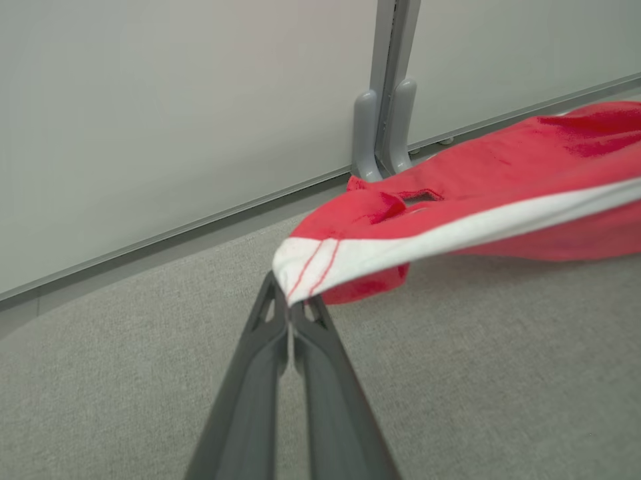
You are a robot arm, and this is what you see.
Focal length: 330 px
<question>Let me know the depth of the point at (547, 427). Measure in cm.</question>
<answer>18.7 centimeters.</answer>
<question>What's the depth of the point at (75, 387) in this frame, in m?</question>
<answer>0.211 meters.</answer>
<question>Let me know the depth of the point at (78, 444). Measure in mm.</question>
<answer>190 millimeters.</answer>
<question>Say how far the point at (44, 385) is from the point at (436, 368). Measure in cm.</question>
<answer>27.4 centimeters.</answer>
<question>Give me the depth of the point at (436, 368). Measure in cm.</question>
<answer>20.8 centimeters.</answer>
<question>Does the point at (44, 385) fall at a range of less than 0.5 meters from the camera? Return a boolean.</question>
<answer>True</answer>
